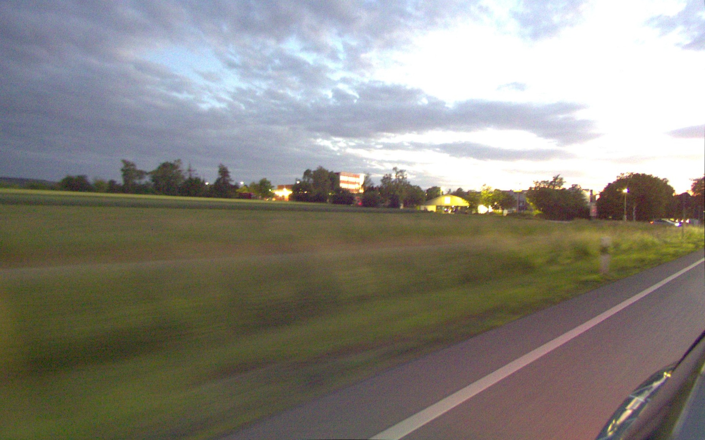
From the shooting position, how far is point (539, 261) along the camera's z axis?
10.8m

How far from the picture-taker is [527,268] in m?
10.2

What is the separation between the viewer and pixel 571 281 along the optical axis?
858 cm

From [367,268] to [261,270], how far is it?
2.12m

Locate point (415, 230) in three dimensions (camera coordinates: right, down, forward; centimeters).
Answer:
(316, 67, 1690)

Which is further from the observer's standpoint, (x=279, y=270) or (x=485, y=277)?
(x=485, y=277)

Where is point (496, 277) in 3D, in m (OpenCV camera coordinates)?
(3.73, 1.49, 9.15)

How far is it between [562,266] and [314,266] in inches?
334

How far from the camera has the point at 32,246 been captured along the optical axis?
399 inches

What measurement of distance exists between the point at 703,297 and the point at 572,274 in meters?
2.32

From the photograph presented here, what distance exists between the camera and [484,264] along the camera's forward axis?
9469mm

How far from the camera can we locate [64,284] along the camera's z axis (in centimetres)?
476

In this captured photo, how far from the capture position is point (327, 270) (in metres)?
6.88

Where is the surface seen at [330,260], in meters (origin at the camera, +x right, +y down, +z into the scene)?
(-0.34, 0.86, 7.23)

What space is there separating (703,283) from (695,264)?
460 centimetres

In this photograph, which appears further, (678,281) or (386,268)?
(678,281)

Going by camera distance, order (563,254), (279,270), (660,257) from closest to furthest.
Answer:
(279,270) → (563,254) → (660,257)

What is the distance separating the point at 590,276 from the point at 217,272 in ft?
28.2

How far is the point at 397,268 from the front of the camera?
25.9 feet

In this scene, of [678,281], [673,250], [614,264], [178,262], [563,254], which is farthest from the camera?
[673,250]

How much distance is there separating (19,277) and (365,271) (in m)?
5.37

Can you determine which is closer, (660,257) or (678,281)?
(678,281)

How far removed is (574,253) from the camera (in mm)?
13154
